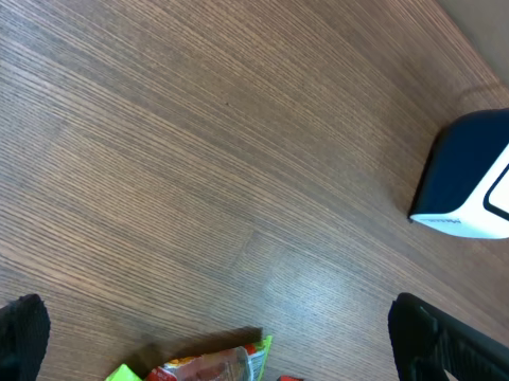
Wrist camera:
Question: Compute the distance from the fingertips to the green packet at (234, 364). I need it in cm.
Answer: 20.4

